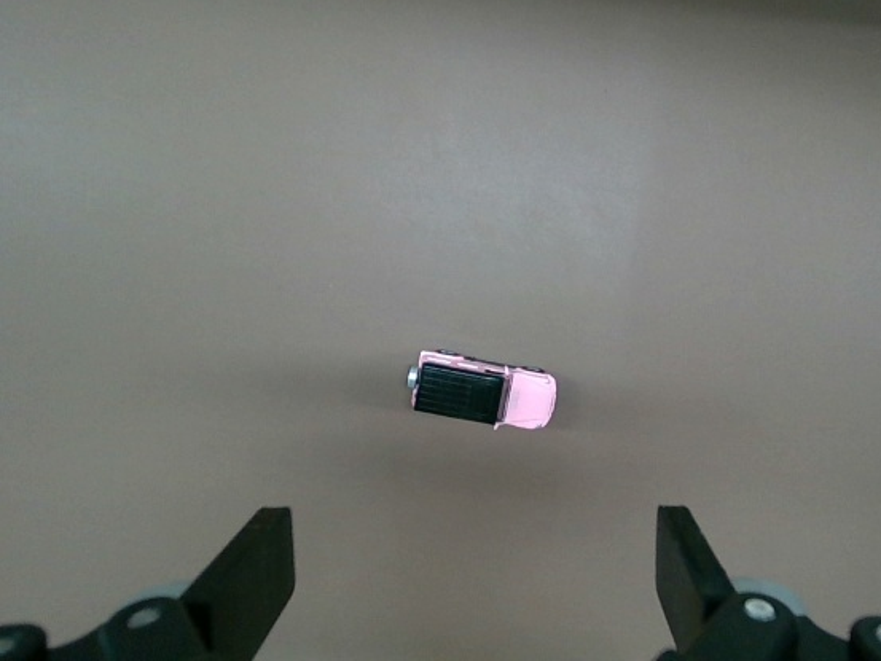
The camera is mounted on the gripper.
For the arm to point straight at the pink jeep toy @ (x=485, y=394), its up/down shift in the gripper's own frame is 61 millimetres down.
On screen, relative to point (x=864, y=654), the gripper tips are higher.
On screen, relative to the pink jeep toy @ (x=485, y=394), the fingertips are lower.
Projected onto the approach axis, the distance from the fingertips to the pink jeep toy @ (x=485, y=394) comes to 357 millimetres.
